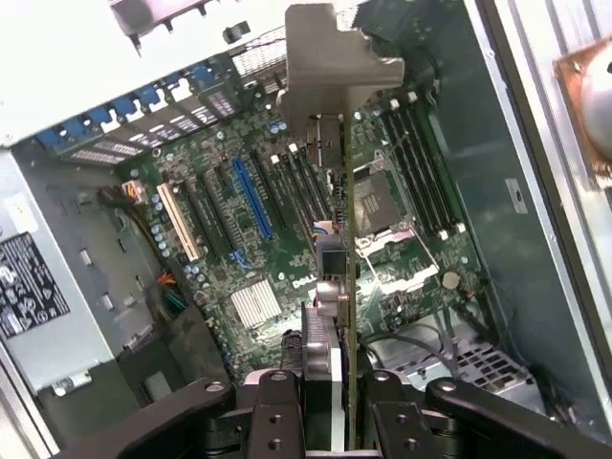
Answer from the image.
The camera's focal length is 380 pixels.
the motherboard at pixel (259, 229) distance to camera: 40.9 cm
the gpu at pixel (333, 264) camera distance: 13.1 cm
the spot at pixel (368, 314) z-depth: 42.3 cm
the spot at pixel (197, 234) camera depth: 40.7 cm
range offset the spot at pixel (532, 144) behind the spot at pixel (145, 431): 18.1 cm
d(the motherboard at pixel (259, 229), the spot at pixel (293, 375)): 30.9 cm
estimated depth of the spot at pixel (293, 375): 10.8 cm
